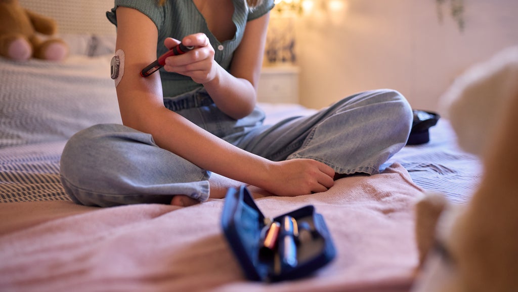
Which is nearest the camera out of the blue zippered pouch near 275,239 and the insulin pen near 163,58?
the blue zippered pouch
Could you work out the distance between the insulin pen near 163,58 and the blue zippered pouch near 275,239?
approximately 49.5 cm
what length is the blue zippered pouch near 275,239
approximately 18.3 cm
